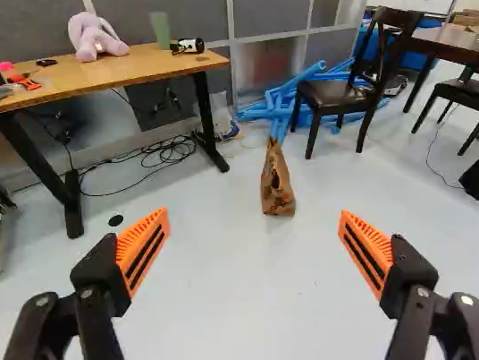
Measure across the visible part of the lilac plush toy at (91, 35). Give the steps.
Physical size ≈ 21.7 cm
Edge pixels: (70, 39), (114, 31)
Size in pixels = √((114 − 70)² + (39 − 31)²) = 45 px
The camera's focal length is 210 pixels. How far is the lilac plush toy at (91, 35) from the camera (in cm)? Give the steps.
Depth = focal length × physical size ÷ size in pixels = 210 × 21.7 ÷ 45 = 101.3 cm
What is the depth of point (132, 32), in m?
1.275
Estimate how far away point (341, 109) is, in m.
1.369
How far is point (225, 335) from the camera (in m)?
0.797
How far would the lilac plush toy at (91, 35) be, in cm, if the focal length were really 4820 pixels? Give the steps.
Depth = focal length × physical size ÷ size in pixels = 4820 × 21.7 ÷ 45 = 2324.3 cm
